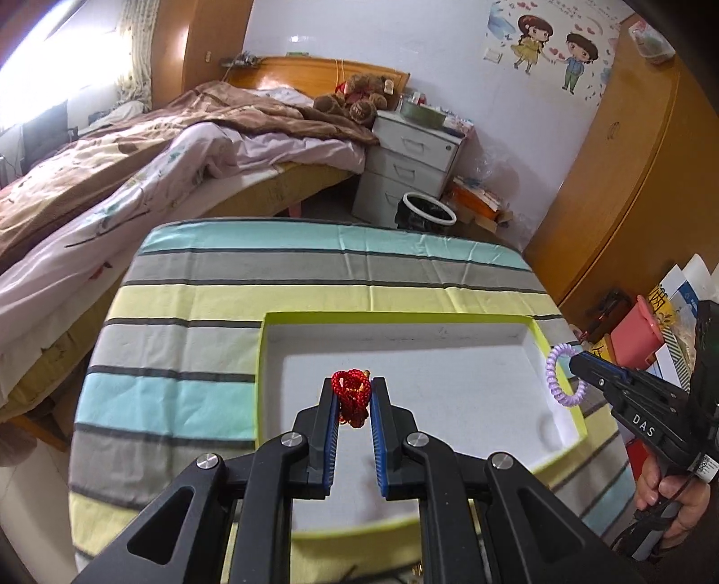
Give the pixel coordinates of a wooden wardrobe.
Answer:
(629, 180)

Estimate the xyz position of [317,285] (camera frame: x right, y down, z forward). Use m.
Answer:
(-0.039, -0.029, 0.271)

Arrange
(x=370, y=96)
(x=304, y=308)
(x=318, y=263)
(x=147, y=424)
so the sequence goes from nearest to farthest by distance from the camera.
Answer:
(x=147, y=424)
(x=304, y=308)
(x=318, y=263)
(x=370, y=96)

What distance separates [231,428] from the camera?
16.1 cm

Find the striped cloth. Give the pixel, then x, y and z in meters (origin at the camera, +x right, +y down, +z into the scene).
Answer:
(180, 360), at (-0.137, 0.035, 0.181)

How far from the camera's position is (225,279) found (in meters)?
0.248

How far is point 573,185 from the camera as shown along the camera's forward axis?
3.150 ft

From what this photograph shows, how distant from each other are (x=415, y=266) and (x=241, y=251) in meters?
0.204

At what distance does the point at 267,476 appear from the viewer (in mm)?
57

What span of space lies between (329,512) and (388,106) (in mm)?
1544

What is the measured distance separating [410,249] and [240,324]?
233mm

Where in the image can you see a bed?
[135, 171]

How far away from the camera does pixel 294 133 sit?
0.823 m

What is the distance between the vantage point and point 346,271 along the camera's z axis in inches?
11.50

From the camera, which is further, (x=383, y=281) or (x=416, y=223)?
(x=416, y=223)

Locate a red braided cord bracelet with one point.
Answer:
[351,391]

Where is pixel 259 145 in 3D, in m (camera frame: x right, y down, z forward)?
(-0.302, -0.525, 0.705)

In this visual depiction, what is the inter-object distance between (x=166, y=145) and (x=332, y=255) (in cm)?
78.9

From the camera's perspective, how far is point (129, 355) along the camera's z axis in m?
0.167

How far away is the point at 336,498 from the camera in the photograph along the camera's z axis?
0.147 meters

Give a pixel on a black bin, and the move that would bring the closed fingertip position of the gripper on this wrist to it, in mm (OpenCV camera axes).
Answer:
[425, 216], offset (261, -408, 850)

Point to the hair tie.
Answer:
(557, 378)

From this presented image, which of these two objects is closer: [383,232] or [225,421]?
[225,421]
